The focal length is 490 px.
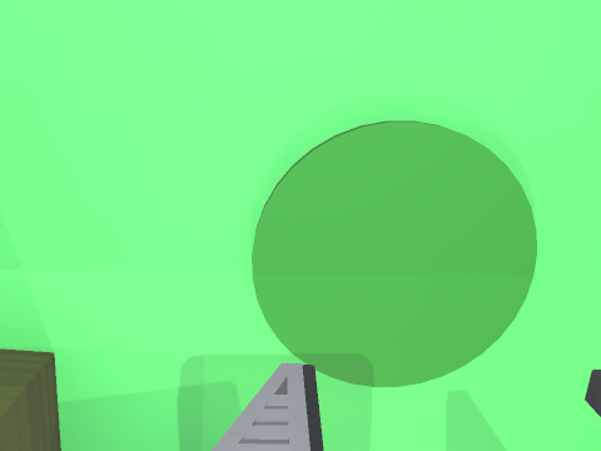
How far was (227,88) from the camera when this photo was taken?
0.14 meters

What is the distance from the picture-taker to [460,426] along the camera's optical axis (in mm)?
185

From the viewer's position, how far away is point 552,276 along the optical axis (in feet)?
0.55

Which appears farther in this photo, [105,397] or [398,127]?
[105,397]

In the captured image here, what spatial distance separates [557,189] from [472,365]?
0.220ft

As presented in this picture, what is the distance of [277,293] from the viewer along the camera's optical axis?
0.16 meters

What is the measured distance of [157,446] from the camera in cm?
18.4

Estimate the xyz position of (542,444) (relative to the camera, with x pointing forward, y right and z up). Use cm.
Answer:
(18.8, 9.2, -8.3)

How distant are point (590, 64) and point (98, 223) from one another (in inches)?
6.23

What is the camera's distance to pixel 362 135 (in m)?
0.15

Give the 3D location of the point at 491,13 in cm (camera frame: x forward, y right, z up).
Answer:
(14.2, 5.4, 6.1)

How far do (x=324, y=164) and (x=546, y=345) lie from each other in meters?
0.10

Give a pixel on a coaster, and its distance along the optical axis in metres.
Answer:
(393, 253), 0.159 metres

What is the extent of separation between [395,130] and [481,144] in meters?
0.03

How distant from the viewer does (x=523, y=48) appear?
5.70 inches

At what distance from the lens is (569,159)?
15.5cm
